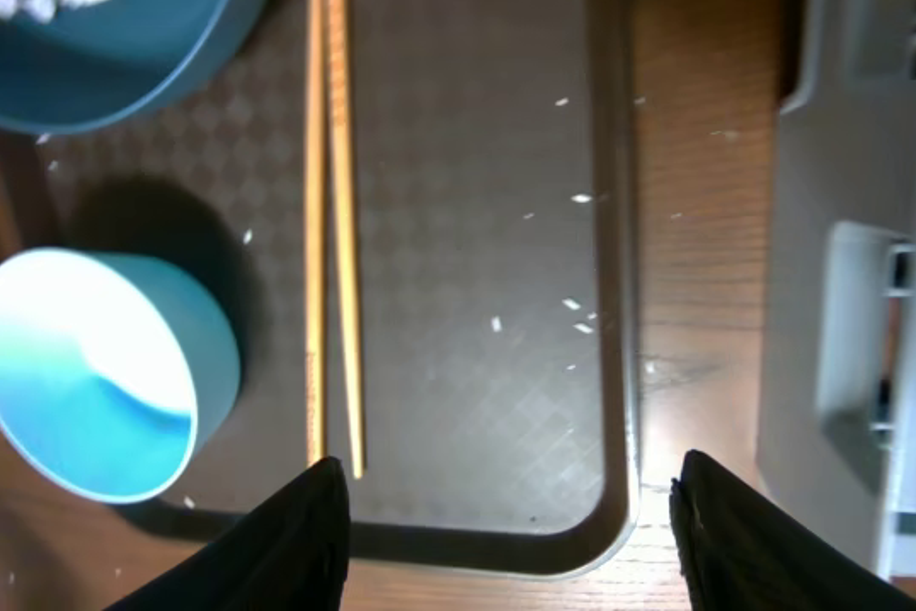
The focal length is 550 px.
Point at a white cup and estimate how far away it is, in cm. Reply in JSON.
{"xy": [104, 353], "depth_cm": 29.2}
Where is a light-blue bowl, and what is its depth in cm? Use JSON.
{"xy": [62, 75], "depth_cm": 24.2}
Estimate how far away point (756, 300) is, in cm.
22.0
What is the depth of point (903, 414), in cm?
12.2
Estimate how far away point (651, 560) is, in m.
0.26
